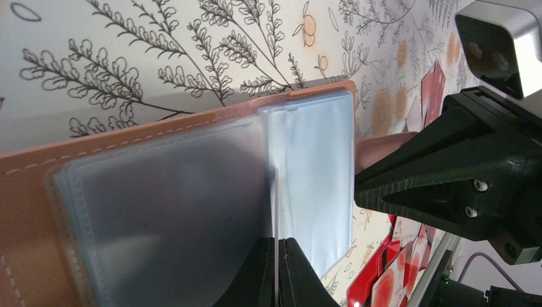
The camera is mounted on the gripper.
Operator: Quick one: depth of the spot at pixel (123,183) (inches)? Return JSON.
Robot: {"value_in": 2.8}
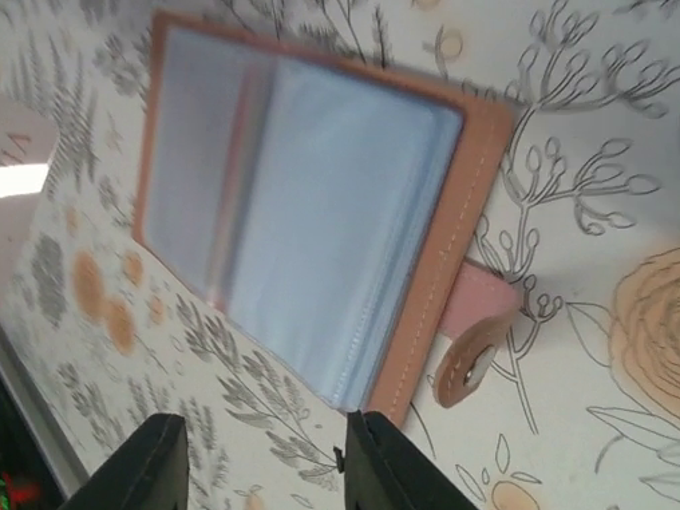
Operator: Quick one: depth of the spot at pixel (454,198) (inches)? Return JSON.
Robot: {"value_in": 6.1}
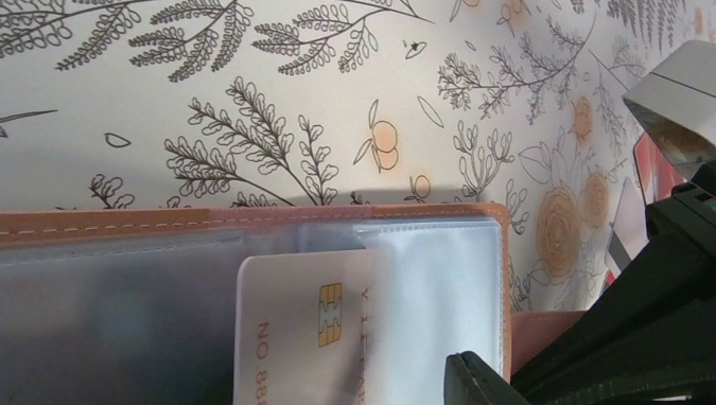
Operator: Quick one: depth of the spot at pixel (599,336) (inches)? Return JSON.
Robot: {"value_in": 5.9}
